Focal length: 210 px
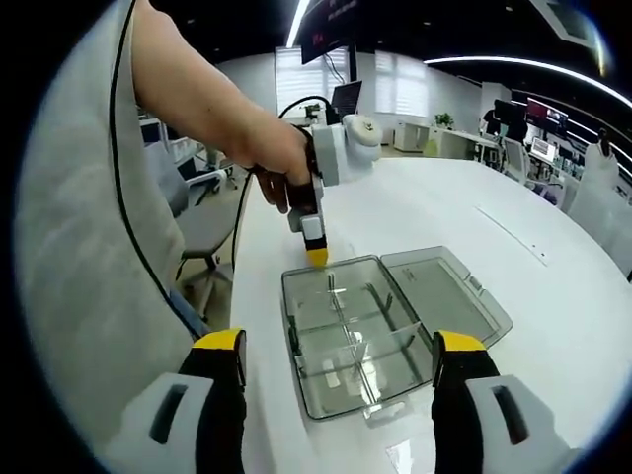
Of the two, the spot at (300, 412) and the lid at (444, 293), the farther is the lid at (444, 293).
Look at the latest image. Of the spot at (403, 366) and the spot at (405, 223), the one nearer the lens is the spot at (403, 366).
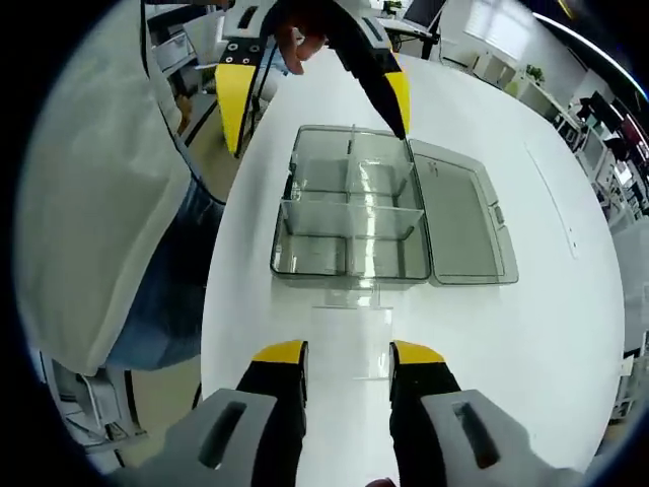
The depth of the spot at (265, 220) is 8.2 inches.
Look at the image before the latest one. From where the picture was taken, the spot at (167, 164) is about 34.7 inches away.
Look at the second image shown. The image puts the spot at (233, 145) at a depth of 3.2 inches.
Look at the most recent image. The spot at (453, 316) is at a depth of 7.1 inches.
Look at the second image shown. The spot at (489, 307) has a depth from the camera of 7.2 inches.
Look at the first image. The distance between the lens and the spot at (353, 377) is 6.7 inches.
